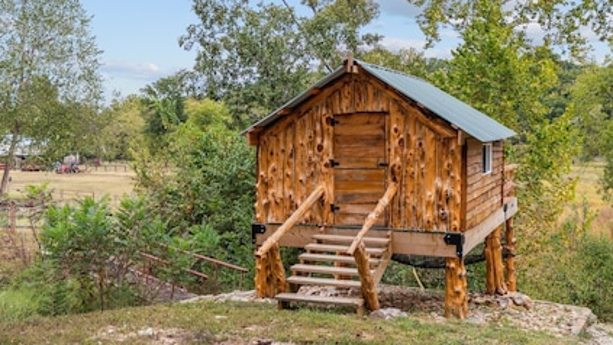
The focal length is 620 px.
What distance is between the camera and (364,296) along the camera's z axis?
1008cm

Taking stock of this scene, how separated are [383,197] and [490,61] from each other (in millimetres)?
9451

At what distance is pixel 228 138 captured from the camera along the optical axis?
60.7 feet

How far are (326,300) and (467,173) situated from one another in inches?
125

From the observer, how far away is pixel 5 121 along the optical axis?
34.1 meters

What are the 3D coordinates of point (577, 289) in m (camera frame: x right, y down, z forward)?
(6.69, 2.88, 14.92)

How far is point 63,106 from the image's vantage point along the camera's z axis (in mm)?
34469

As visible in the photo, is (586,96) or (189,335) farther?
(586,96)

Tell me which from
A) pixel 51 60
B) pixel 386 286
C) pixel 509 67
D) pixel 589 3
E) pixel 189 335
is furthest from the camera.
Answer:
pixel 51 60

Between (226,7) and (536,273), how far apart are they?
768 inches

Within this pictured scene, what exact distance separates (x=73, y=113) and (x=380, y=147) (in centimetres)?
2792

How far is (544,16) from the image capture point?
2329cm

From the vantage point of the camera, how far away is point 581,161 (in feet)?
96.3

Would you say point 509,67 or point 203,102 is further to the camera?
point 203,102

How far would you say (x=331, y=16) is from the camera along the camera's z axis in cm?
2808

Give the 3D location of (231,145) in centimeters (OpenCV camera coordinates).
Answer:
(-218, -79, 1815)

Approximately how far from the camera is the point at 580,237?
53.0 feet

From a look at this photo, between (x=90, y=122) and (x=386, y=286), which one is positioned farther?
(x=90, y=122)

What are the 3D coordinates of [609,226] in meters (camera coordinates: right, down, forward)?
(15.16, 2.74, 29.96)

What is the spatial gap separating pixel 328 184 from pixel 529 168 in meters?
9.44

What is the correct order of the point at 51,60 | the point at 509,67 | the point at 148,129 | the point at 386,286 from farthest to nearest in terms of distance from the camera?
the point at 148,129
the point at 51,60
the point at 509,67
the point at 386,286

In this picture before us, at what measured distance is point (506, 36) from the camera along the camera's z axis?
67.1 ft

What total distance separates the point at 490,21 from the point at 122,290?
15432 mm
